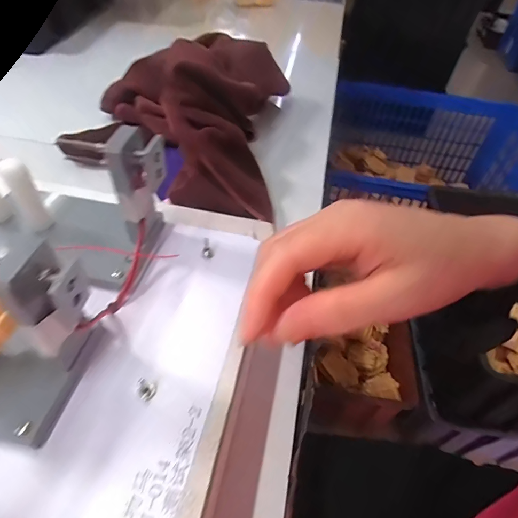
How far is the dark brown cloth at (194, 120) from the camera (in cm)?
43.4
